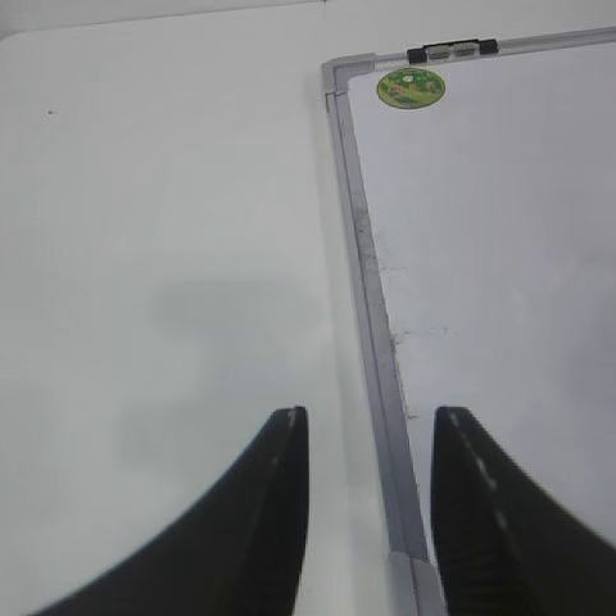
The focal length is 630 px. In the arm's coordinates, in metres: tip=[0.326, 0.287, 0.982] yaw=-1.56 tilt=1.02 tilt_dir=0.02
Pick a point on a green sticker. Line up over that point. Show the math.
Green sticker: at (411, 87)
Where the gripper would land: below the picture
Offset right in the picture ~ 0.035 m
Offset up in the picture ~ 0.395 m
Picture right, in the arm's axes = (cos(yaw), sin(yaw)) = (cos(-1.56), sin(-1.56)) = (0.011, -1.000)
Picture up, in the arm's axes = (-sin(yaw), cos(yaw)) = (1.000, 0.011)
Move = offset right * picture right + offset up * picture up = 0.035 * (0.011, -1.000) + 0.395 * (1.000, 0.011) = (0.395, -0.031) m
Target = tip + move = (0.326, 0.287) + (0.395, -0.031) = (0.721, 0.256) m
Length of the move = sqrt(0.395**2 + (-0.031)**2) = 0.396 m
Lined up before moving (within 0.02 m)? 0.396 >= 0.02, so no
